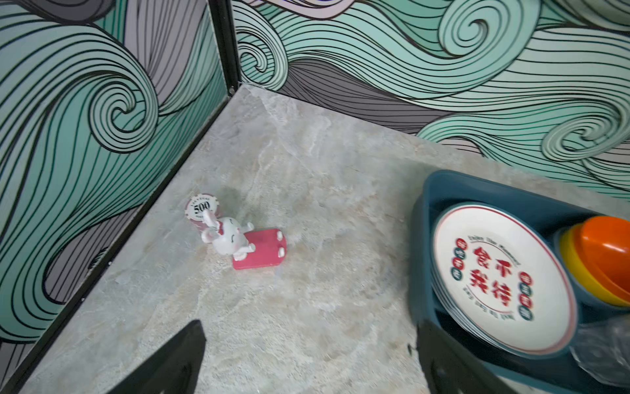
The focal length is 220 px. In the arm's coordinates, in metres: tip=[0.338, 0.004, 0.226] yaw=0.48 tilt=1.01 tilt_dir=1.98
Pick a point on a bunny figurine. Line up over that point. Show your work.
Bunny figurine: at (224, 234)
Going straight down, the gripper lands at: (286, 341)
Error right in the picture ~ -0.078 m
Error up in the picture ~ 0.096 m
Picture right, in the arm's axes = (cos(yaw), sin(yaw)) = (cos(0.48), sin(0.48)) = (0.887, 0.462)
Picture up, in the arm's axes = (-sin(yaw), cos(yaw)) = (-0.462, 0.887)
Move = error right * picture right + error up * picture up = -0.078 * (0.887, 0.462) + 0.096 * (-0.462, 0.887) = (-0.114, 0.049) m
Target = tip + move = (0.338, 0.004) + (-0.114, 0.049) = (0.224, 0.053) m
Distance to move = sqrt((-0.114)**2 + 0.049**2) = 0.124 m
Lined up already (within 0.02 m)? 0.124 >= 0.02, so no
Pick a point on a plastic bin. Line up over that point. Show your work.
Plastic bin: at (556, 375)
Going straight down, the gripper lands at: (286, 341)
Error right in the picture ~ 0.355 m
Error up in the picture ~ -0.038 m
Picture right, in the arm's axes = (cos(yaw), sin(yaw)) = (cos(0.48), sin(0.48)) = (0.887, 0.462)
Picture up, in the arm's axes = (-sin(yaw), cos(yaw)) = (-0.462, 0.887)
Move = error right * picture right + error up * picture up = 0.355 * (0.887, 0.462) + (-0.038) * (-0.462, 0.887) = (0.332, 0.130) m
Target = tip + move = (0.338, 0.004) + (0.332, 0.130) = (0.670, 0.134) m
Distance to move = sqrt(0.332**2 + 0.130**2) = 0.357 m
Lined up already (within 0.02 m)? 0.357 >= 0.02, so no
